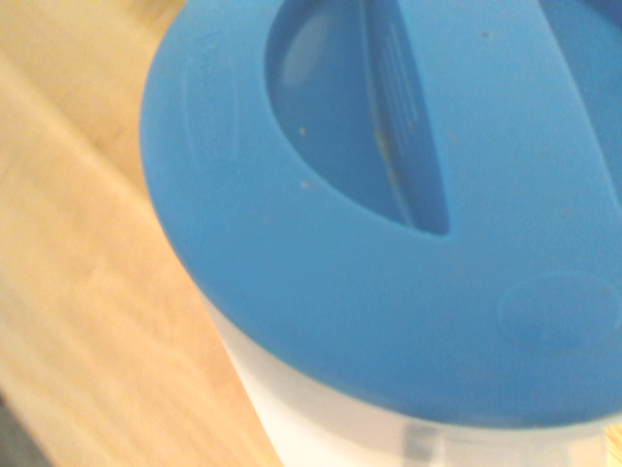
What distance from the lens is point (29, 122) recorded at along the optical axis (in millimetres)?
390

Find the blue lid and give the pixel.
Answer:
(389,213)
